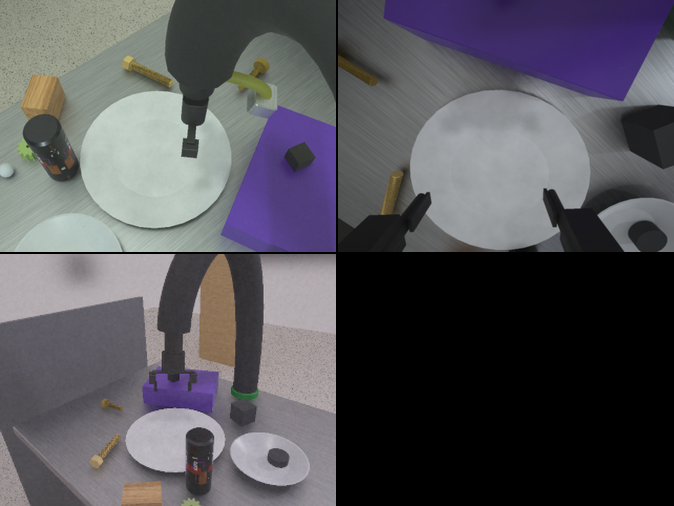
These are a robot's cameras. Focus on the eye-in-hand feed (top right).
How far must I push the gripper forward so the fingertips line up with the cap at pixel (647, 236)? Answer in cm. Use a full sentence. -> Measured along the approach axis, the fingertips are short of the cap at pixel (647, 236) by 8.6 centimeters.
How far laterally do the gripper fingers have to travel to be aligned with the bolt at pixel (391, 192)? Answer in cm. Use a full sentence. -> To be in line with the bolt at pixel (391, 192), the fingertips should slide 15.1 centimeters left.
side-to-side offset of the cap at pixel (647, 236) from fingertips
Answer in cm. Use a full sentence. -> In the left-right direction, the cap at pixel (647, 236) is displaced from the claw by 22.5 centimeters right.
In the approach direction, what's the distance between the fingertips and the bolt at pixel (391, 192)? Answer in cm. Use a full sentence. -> The along-axis distance from the fingertips to the bolt at pixel (391, 192) works out to 10.4 centimeters.
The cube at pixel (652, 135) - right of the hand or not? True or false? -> True
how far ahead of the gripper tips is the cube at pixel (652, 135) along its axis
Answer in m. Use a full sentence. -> The gripper's remaining advance to be level with the cube at pixel (652, 135) is 0.060 meters.
